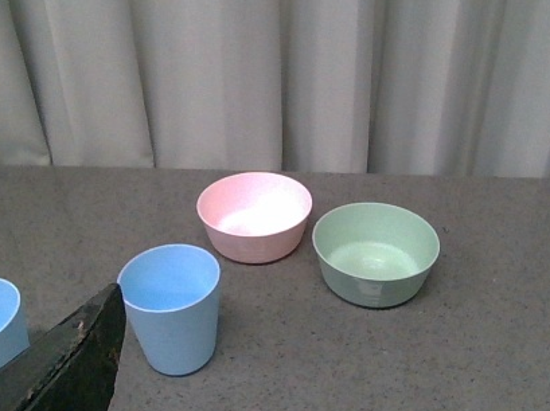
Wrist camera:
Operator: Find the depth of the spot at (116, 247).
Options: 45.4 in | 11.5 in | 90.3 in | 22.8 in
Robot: 22.8 in
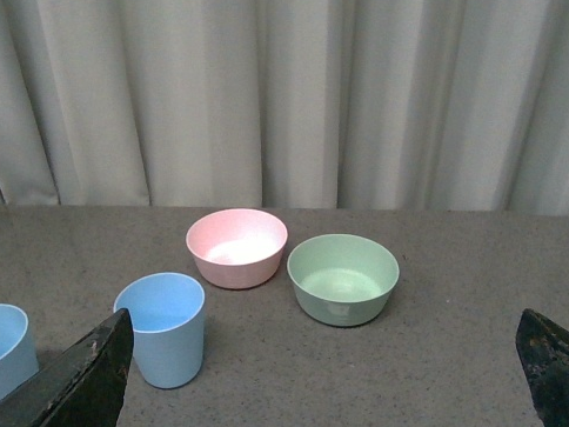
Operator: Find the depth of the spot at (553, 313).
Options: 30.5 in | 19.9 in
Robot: 19.9 in
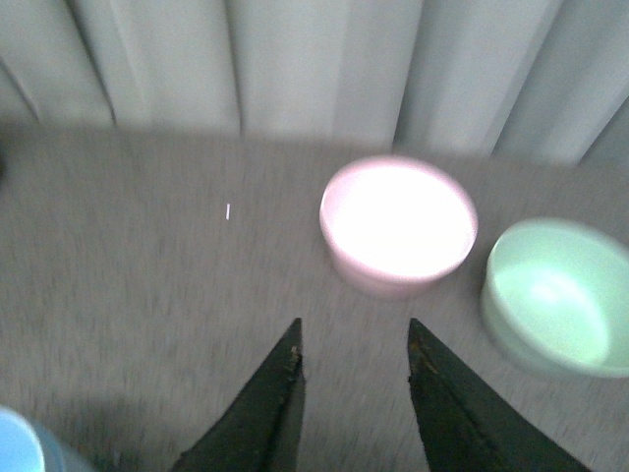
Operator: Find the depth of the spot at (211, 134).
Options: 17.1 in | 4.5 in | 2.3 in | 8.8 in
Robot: 17.1 in
